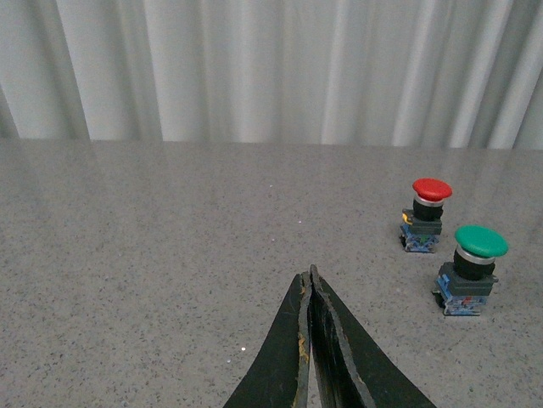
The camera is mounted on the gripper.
[INFO] z offset the spot at (x=419, y=190) from the spot at (x=37, y=368): 9.4 centimetres
[INFO] the spot at (x=451, y=148) z-depth: 65.9 centimetres
[INFO] depth to the spot at (x=191, y=342): 26.7 centimetres
[INFO] viewer distance to the spot at (x=123, y=286): 32.2 centimetres
[INFO] the spot at (x=228, y=174) depth value: 54.2 centimetres
[INFO] range the spot at (x=123, y=286) to the spot at (x=419, y=190): 30.5 centimetres
[INFO] measured depth of the spot at (x=165, y=88): 62.2 centimetres
